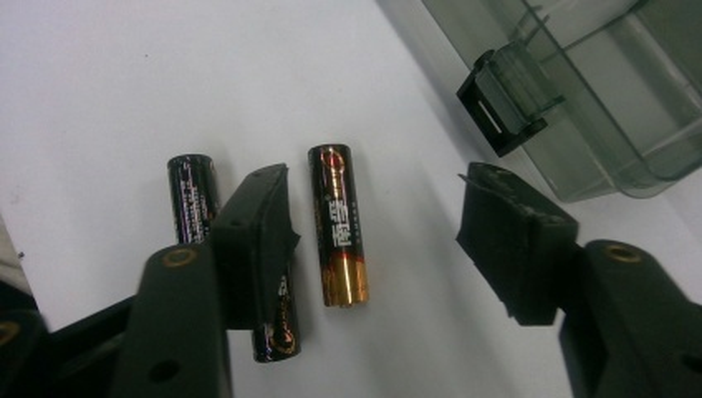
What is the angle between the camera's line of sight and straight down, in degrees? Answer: 9
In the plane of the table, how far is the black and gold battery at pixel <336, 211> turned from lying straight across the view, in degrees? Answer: 83
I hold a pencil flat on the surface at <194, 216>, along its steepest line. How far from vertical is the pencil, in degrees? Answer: 81
